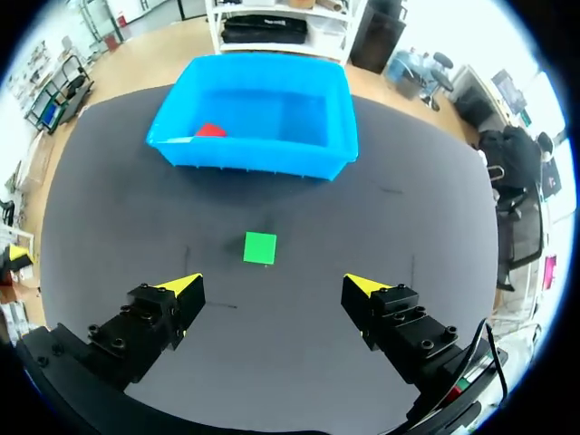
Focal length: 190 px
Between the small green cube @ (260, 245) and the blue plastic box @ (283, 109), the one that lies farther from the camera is the blue plastic box.
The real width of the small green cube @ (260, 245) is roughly 3.0 cm.
